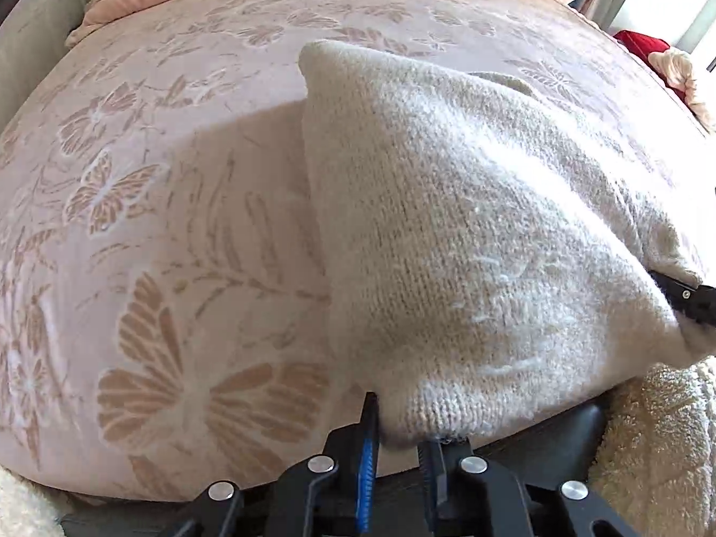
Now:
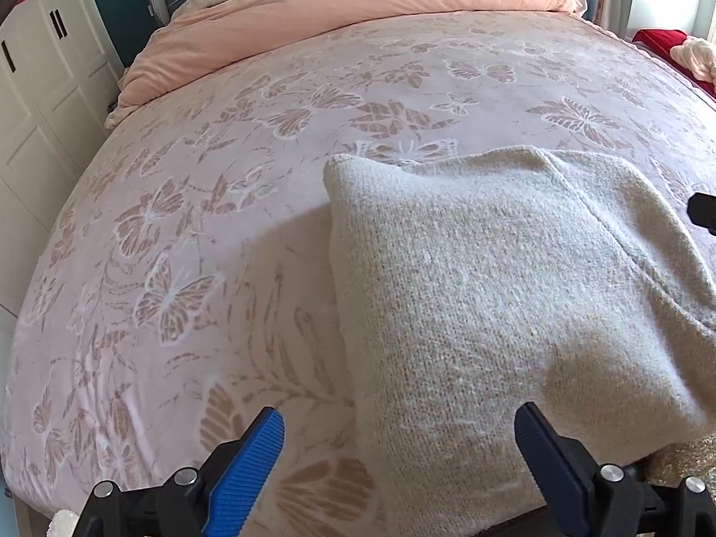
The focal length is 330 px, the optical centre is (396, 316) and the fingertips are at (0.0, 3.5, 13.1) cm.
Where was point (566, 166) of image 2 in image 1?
[550, 103]
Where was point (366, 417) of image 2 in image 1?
[348, 272]
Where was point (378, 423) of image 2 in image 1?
[365, 273]
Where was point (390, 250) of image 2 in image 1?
[383, 98]
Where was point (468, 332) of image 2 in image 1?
[481, 169]
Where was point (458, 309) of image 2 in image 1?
[467, 149]
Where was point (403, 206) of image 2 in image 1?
[397, 68]
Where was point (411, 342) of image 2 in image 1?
[410, 175]
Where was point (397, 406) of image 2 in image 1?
[391, 246]
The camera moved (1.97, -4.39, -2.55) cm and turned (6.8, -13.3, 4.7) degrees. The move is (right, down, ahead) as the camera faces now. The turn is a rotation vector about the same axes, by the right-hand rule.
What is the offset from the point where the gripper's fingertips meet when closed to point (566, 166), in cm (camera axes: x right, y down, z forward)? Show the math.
Same point in image 1: (550, 103)
Lens distortion: too large to triangulate
Depth ≈ 20.4 cm
Right of the camera ≈ 12.7 cm
Down from the camera ≈ -11.2 cm
Offset = (right, down, depth) − fingertips = (12.7, -11.2, 20.4) − (0.0, 3.5, 13.1) = (12.7, -14.7, 7.3) cm
Would the fingertips close on that exact spot? no
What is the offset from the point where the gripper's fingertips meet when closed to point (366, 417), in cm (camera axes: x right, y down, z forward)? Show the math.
Same point in image 1: (348, 272)
Lens distortion: small
With the camera's turn undone = (348, 272) rotated by (-6.8, 13.3, -4.7) degrees = (423, 313)
Shift in y = 313 − 417 = -104 px
Pixels from centre = 313 − 316 = -3 px
Depth = (focal length × move down − pixels from centre × move ahead) ÷ shift = (330 × (-4.39) − (-3) × (-2.55)) ÷ (-104) = (-1448.7 − 7.65) ÷ (-104) = -1456.35 ÷ (-104) = 14.0 cm
Right of the camera = (x − centre x) × depth ÷ focal length = (366 − 396) × 14.0 ÷ 330 = -1.3 cm
Down from the camera = (y − centre y) × depth ÷ focal length = (417 − 316) × 14.0 ÷ 330 = 4.3 cm
Offset = (right, down, depth) − fingertips = (-1.3, 4.3, 14.0) − (0.0, 3.5, 13.1) = (-1.3, 0.8, 0.9) cm
Would the fingertips close on that exact spot? maybe
